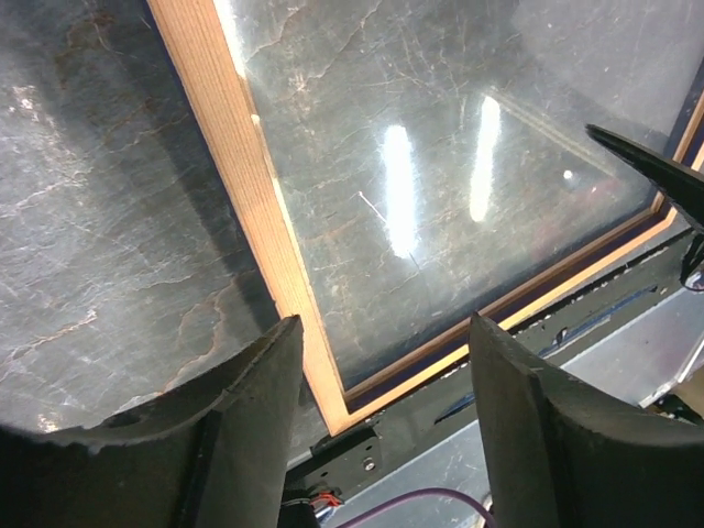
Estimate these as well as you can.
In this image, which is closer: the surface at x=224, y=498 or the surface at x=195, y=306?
the surface at x=224, y=498
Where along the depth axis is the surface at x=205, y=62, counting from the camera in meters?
0.126 meters
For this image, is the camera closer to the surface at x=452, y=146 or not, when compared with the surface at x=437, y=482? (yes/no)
yes
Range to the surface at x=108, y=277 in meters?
0.199 meters
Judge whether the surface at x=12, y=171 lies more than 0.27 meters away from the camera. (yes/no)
no
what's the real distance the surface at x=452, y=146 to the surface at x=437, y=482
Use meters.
0.443 meters
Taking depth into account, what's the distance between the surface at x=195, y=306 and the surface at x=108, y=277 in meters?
0.041 meters
